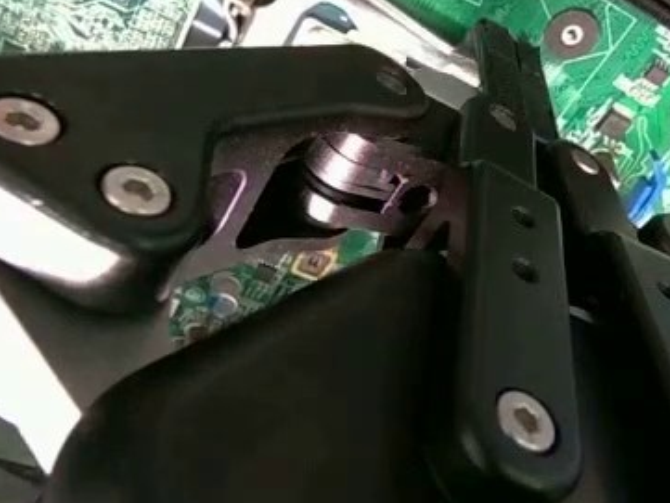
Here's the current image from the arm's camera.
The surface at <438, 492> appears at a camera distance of 7 centimetres.
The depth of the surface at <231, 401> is 7 centimetres.
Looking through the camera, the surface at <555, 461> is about 7 centimetres away.
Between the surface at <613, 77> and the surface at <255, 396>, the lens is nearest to the surface at <255, 396>.
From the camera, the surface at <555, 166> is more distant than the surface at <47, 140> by 5 centimetres.
